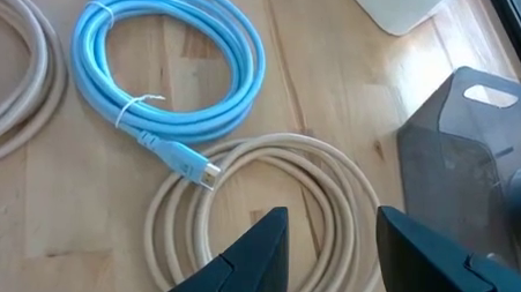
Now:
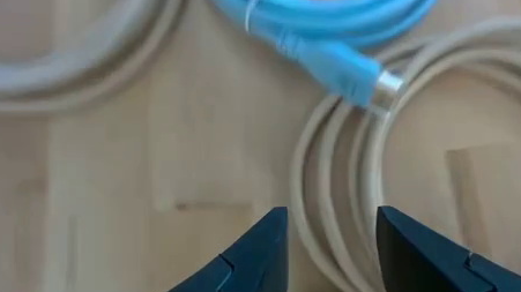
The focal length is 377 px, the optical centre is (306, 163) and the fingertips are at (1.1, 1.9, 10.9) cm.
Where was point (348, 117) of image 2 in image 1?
[186, 189]
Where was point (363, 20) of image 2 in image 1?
[196, 128]
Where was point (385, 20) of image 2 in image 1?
[210, 129]
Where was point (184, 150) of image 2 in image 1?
[56, 211]
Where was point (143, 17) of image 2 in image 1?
[33, 106]
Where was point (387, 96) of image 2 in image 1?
[212, 176]
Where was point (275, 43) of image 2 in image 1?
[137, 137]
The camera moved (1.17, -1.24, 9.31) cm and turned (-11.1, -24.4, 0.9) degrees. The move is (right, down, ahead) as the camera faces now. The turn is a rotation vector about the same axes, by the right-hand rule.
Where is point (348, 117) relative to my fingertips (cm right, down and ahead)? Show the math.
In image 1: (186, 189)
Lens distortion: small
With the camera's turn undone = (186, 189) rotated by (11.1, 24.4, -0.9) degrees = (351, 116)
Parallax in x = 351 − 348 = 3 px, too small to triangulate
Estimated depth ≈ 17.1 cm
Right of the camera = (x − centre x) × depth ÷ focal length = (348 − 306) × 17.1 ÷ 377 = 1.9 cm
Down from the camera = (y − centre y) × depth ÷ focal length = (117 − 163) × 17.1 ÷ 377 = -2.1 cm
From the fingertips = (right, down, depth) − fingertips = (1.9, -2.1, 17.1) − (1.1, 1.9, 10.9) = (0.8, -4.0, 6.2) cm
Between the fingers? no
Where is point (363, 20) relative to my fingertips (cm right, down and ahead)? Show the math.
In image 1: (196, 128)
Lens distortion: small
With the camera's turn undone = (196, 128) rotated by (11.1, 24.4, -0.9) degrees = (358, 54)
Parallax in y = 54 − 20 = 34 px
Pixels from centre = 54 − 163 = -109 px
Depth = (focal length × move down − pixels from centre × move ahead) ÷ parallax = (377 × (-1.24) − (-109) × 9.31) ÷ 34 = (-467.48 − (-1014.79)) ÷ 34 = 547.31 ÷ 34 = 16.1 cm
Right of the camera = (x − centre x) × depth ÷ focal length = (363 − 306) × 16.1 ÷ 377 = 2.4 cm
Down from the camera = (y − centre y) × depth ÷ focal length = (20 − 163) × 16.1 ÷ 377 = -6.1 cm
From the fingertips = (right, down, depth) − fingertips = (2.4, -6.1, 16.1) − (1.1, 1.9, 10.9) = (1.3, -8.0, 5.2) cm
Between the fingers? no
